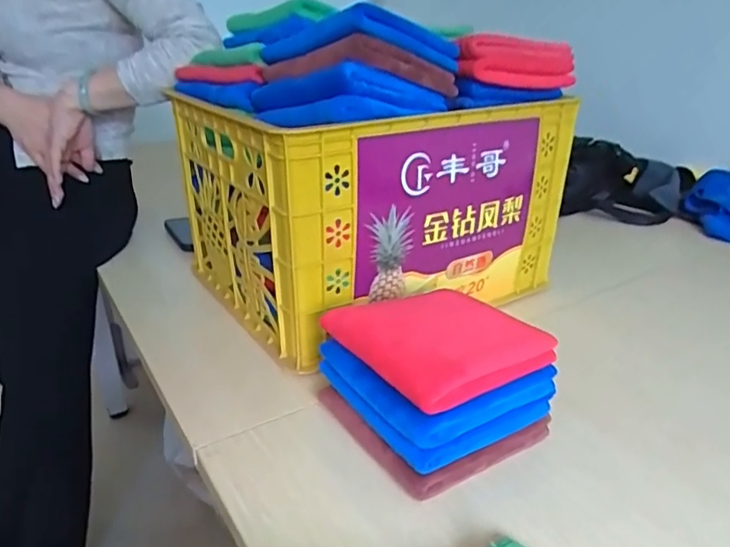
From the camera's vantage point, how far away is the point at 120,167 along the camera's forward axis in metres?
1.13

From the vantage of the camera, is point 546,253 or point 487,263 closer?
point 487,263

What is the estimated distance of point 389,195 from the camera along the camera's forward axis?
65.5 centimetres

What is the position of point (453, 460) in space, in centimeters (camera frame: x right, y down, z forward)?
(7.9, 16.7, 50.0)

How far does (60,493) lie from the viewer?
4.637 feet

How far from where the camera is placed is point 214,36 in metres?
0.94

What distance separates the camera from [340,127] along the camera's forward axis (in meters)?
0.59

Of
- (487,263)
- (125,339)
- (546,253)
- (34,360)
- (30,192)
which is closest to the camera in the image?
(487,263)

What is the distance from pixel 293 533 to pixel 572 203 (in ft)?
4.16

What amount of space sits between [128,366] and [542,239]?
1798 millimetres

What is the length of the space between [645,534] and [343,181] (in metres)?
0.44

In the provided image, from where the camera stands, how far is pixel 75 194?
1.08m

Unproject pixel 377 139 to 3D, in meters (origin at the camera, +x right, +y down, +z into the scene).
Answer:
(0.014, -0.152, 0.634)

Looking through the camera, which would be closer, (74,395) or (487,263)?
(487,263)

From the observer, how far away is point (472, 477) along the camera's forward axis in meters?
0.52

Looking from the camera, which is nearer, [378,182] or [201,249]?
[378,182]

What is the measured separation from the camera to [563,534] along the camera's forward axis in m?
0.46

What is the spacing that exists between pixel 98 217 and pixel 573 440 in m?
0.98

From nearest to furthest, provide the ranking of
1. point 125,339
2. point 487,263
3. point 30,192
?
1. point 487,263
2. point 30,192
3. point 125,339

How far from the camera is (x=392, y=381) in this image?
0.49m

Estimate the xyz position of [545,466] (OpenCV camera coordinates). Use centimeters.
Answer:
(17.2, 18.4, 53.3)

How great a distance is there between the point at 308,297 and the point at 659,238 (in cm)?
87.8

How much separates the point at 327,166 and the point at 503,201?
29.2 cm
